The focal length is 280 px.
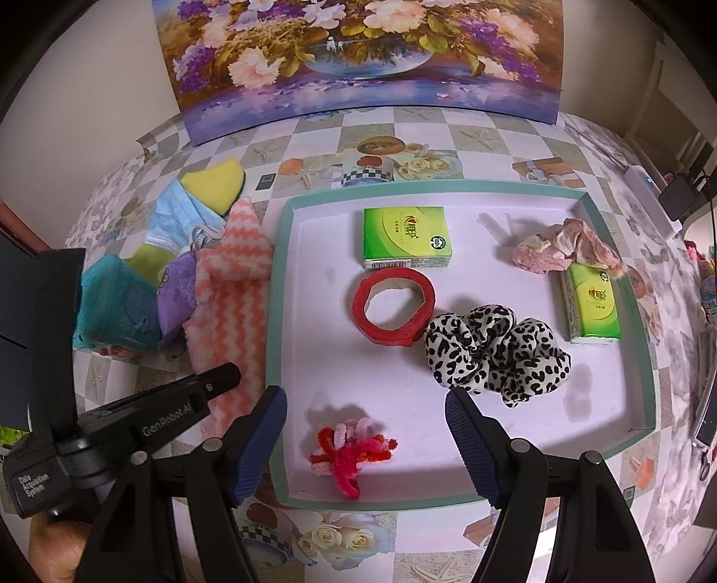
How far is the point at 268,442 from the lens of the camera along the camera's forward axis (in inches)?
3.51

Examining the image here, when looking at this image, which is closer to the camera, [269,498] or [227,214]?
[269,498]

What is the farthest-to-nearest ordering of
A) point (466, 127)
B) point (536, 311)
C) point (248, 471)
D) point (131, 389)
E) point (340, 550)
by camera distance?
1. point (466, 127)
2. point (131, 389)
3. point (536, 311)
4. point (340, 550)
5. point (248, 471)

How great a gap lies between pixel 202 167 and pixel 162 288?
0.23 metres

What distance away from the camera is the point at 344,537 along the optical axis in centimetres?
14.8

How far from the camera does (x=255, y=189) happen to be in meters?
0.27

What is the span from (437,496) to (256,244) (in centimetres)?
24.2

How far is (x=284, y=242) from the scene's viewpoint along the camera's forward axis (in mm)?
205

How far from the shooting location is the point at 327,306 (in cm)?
20.5

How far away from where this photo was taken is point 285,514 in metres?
0.16

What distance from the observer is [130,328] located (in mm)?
174

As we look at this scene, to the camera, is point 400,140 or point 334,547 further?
point 400,140

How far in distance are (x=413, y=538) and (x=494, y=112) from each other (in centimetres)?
48.8

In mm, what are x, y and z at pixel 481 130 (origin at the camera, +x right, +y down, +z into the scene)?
(147, -230, 262)

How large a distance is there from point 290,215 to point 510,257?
0.614 ft

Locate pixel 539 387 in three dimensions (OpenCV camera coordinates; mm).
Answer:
(95, 38, 122)

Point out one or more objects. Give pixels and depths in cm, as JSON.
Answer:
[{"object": "checker-patterned desk", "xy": [484, 148], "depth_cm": 24.9}]

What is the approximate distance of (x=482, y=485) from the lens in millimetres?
69
